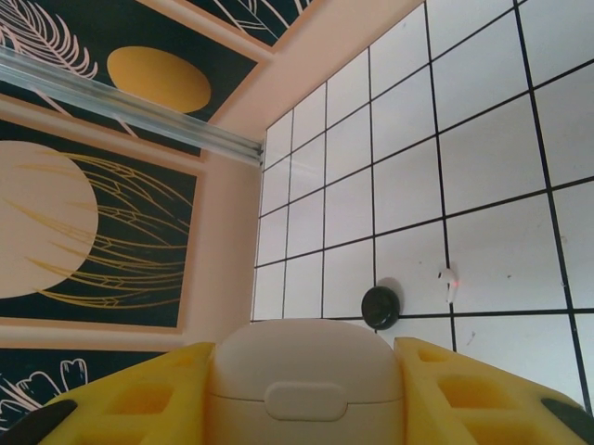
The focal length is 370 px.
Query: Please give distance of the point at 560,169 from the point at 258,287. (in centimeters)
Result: 50.0cm
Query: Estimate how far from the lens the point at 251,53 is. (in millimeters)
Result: 586mm
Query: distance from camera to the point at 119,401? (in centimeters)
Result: 6.9cm
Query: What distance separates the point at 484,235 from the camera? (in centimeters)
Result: 34.4cm
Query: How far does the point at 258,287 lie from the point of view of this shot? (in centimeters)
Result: 67.7cm
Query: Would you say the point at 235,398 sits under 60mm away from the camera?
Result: No
